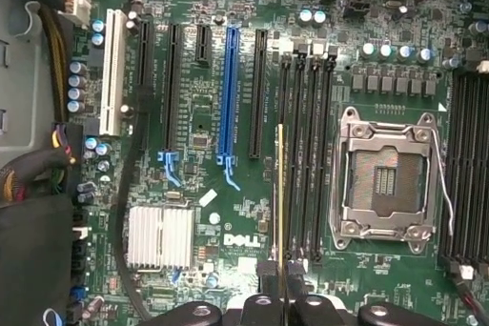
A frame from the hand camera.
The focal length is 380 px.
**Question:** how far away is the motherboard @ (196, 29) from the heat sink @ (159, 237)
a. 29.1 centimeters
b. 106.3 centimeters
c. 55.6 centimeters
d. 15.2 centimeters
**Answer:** d. 15.2 centimeters

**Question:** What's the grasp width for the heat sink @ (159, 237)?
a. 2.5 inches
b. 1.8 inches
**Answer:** b. 1.8 inches

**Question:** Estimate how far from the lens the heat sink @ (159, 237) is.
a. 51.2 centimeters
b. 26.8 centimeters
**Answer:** b. 26.8 centimeters

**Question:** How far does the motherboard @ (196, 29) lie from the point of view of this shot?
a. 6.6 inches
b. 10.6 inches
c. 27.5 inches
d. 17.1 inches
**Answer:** b. 10.6 inches

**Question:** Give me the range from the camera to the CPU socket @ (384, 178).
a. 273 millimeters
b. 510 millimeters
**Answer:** a. 273 millimeters

